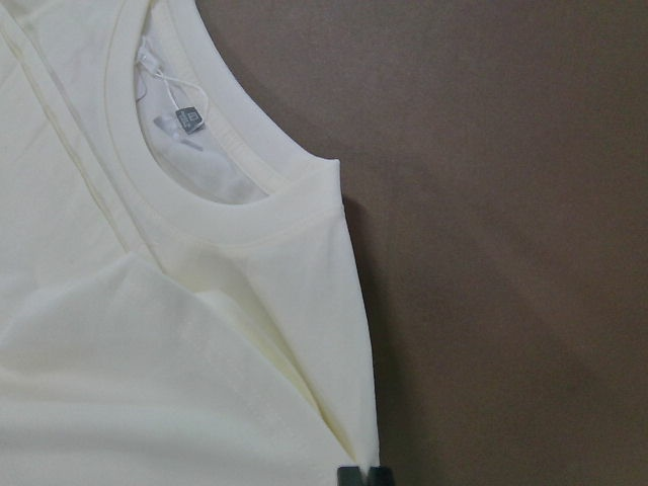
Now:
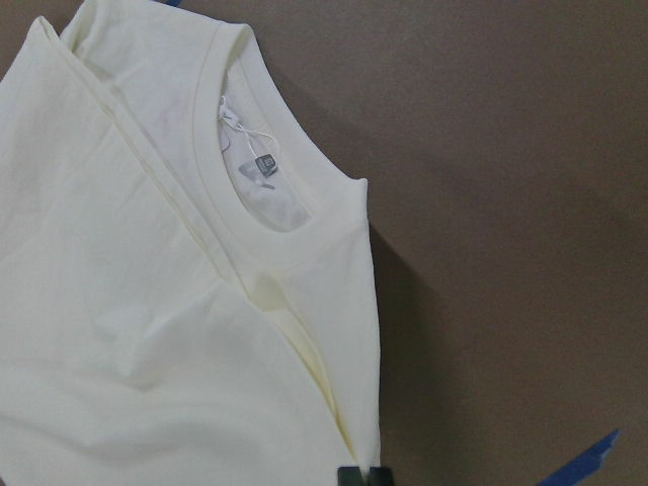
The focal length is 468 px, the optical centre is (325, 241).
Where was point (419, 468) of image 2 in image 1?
out of view
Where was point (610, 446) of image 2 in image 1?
out of view
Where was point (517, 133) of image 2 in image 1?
[632, 107]
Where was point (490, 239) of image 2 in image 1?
[603, 244]
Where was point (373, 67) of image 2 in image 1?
[433, 32]
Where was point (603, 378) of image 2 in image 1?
out of view
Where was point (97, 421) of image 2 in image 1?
out of view
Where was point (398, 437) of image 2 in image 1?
out of view
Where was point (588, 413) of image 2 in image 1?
out of view
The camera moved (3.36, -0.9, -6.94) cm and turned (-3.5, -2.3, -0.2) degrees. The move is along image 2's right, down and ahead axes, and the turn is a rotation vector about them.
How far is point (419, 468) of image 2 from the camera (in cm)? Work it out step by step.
In image 1: out of view, so can't triangulate
Depth by eye ~ 26.6 cm
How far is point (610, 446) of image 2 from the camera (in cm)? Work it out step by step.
In image 1: out of view, so can't triangulate
Depth by eye ~ 23.6 cm
